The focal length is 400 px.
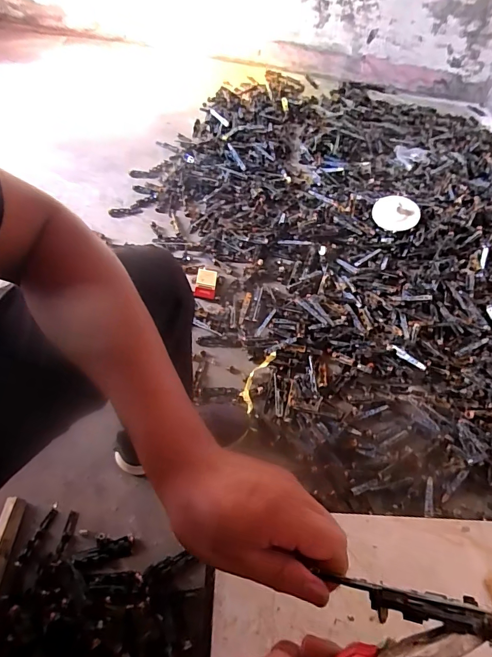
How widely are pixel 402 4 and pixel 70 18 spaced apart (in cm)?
153.9

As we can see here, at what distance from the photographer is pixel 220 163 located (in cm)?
144.0

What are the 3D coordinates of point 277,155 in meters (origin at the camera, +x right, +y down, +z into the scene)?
(0.118, -0.664, 1.550)

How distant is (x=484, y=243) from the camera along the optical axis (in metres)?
1.302

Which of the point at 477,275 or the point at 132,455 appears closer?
the point at 132,455

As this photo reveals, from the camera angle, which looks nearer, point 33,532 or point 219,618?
point 219,618

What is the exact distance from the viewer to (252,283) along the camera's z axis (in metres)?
1.157

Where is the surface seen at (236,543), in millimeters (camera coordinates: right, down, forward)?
(-6, 139, 254)

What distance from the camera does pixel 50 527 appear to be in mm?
741

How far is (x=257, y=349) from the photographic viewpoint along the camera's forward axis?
3.342ft

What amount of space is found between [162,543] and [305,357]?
532 millimetres

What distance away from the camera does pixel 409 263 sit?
4.130 feet

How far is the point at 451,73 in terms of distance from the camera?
189.8cm

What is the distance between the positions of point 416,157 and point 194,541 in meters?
1.720

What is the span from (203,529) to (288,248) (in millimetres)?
1060

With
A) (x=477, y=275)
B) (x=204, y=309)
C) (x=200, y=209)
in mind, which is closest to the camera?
(x=204, y=309)

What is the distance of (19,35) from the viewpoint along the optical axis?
1939 millimetres

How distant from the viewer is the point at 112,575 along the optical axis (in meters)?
0.707

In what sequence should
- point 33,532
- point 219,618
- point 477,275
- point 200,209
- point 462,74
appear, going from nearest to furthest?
1. point 219,618
2. point 33,532
3. point 477,275
4. point 200,209
5. point 462,74

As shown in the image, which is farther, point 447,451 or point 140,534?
point 447,451

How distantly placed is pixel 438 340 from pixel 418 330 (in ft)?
0.194

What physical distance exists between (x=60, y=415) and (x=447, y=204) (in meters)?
1.394

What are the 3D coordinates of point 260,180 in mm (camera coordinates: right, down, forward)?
(48, -518, 1408)
